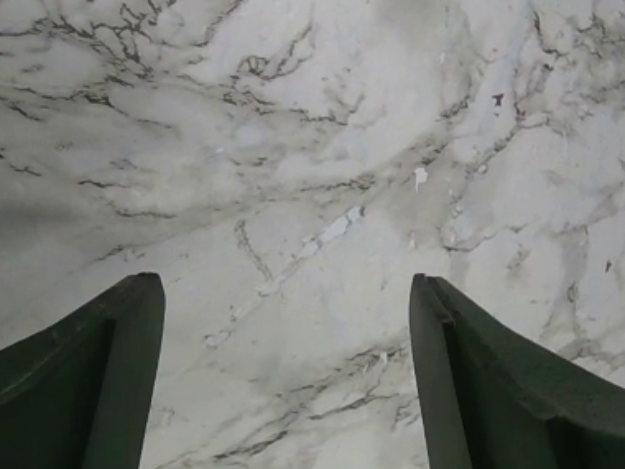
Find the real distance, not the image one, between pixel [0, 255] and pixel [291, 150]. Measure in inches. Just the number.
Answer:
3.5
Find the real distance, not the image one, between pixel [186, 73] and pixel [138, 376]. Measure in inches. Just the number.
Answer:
3.3
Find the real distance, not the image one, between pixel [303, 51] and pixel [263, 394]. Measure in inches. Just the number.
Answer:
4.7
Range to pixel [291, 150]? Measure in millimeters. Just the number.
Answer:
203
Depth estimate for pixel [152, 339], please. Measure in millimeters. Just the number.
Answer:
140
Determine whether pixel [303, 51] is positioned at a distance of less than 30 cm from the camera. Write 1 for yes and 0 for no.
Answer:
1
